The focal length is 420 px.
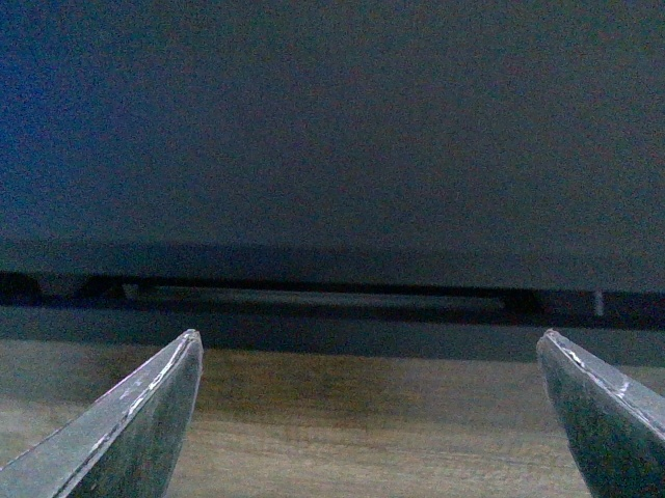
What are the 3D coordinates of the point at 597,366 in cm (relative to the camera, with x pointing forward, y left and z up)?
(8.4, -5.4, -2.3)

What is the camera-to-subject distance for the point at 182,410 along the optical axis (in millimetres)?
91

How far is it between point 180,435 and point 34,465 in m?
0.03

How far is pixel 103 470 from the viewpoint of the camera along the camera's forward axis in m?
0.07

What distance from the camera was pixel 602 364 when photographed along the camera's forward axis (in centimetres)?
8.5

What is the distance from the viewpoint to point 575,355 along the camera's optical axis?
0.09 meters

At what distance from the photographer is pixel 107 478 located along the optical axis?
0.07 meters

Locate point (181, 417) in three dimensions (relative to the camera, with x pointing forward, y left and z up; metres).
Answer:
(0.091, 0.033, -0.036)

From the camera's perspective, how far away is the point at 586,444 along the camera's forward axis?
3.34 inches

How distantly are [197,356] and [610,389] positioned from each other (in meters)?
0.09

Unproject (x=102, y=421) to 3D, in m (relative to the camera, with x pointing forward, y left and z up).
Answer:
(0.069, 0.039, -0.028)

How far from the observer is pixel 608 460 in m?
0.08

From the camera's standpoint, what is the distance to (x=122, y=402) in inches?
2.92

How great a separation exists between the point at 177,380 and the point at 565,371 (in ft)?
0.28

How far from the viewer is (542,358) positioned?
10.1 centimetres
